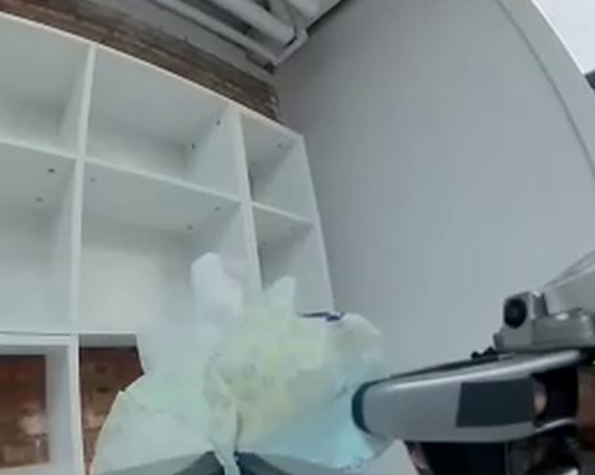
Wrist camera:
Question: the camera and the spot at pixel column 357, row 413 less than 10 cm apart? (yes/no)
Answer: no

